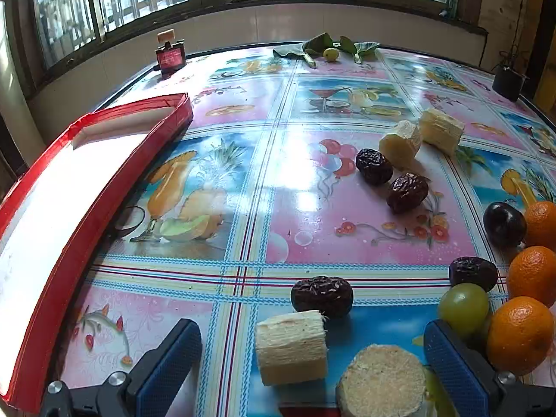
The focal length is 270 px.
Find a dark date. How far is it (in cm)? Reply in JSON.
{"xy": [328, 294], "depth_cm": 10.7}
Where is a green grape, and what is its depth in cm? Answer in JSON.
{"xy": [462, 306], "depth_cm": 10.2}
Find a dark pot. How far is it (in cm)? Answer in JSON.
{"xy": [508, 82], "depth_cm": 31.7}
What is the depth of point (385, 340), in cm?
11.1
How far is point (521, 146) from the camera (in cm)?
22.4
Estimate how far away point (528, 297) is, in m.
0.091
